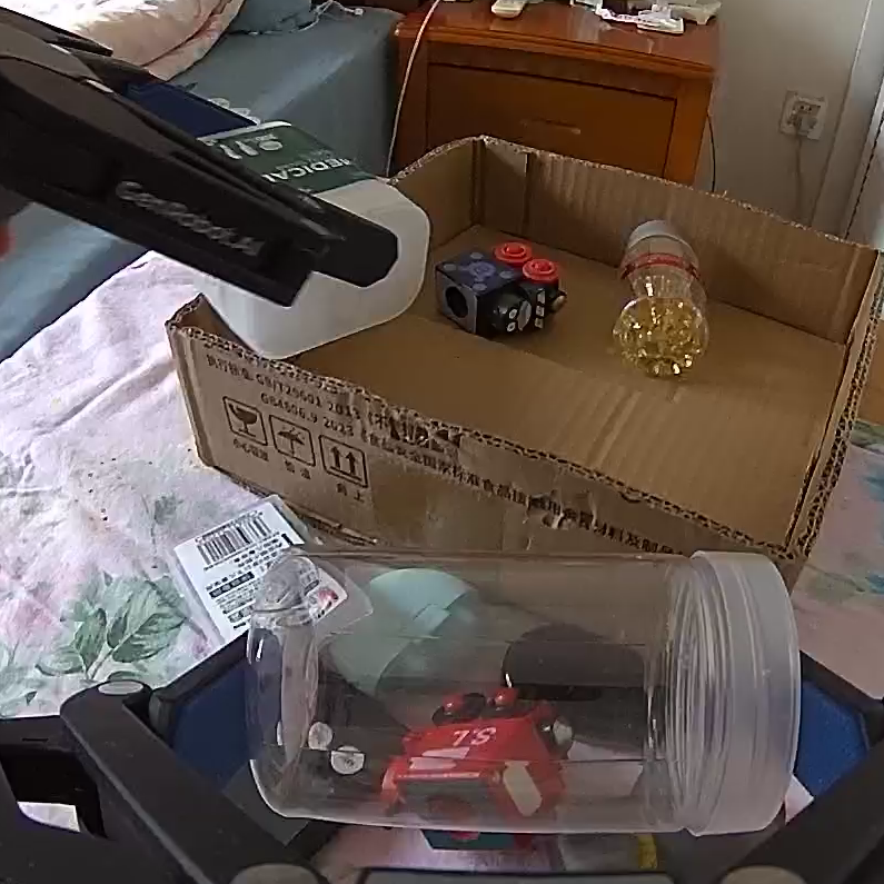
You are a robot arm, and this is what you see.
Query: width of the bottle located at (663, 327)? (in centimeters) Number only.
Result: 3.7
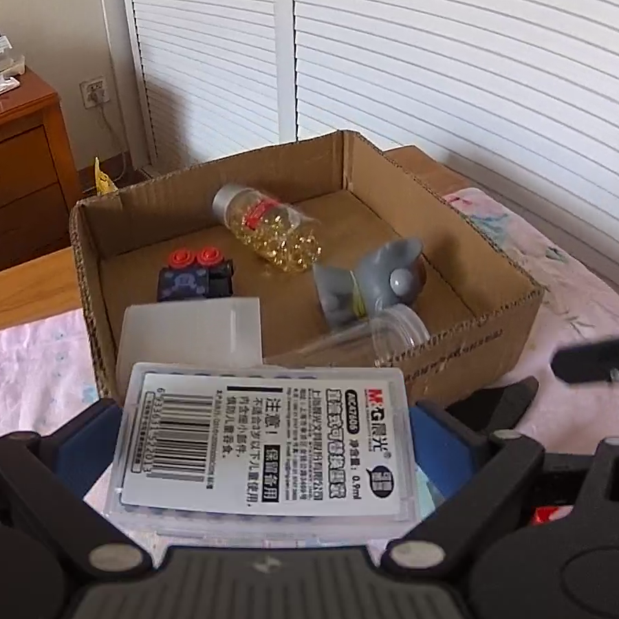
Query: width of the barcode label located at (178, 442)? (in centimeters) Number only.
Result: 1.7
